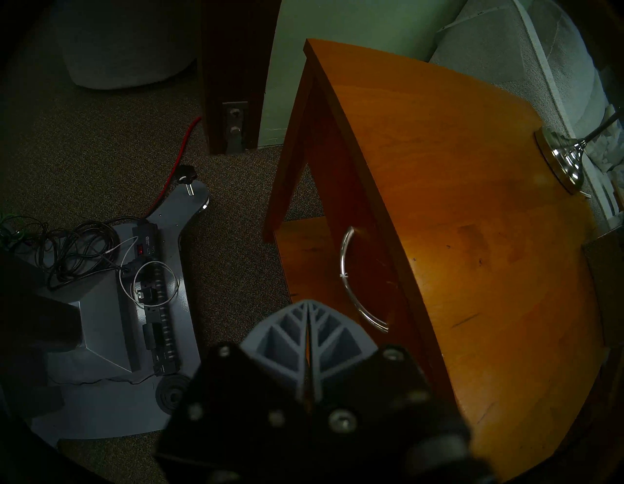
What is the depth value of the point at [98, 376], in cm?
Maybe 41.3 cm.

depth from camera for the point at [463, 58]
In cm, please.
Looks like 60.9 cm.

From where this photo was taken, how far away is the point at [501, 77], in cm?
Approximately 52.4 cm.

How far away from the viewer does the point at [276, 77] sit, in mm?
It's roughly 666 mm from the lens.

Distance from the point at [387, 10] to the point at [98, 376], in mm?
Somewhere around 1165 mm.

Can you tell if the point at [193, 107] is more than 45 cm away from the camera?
Yep.

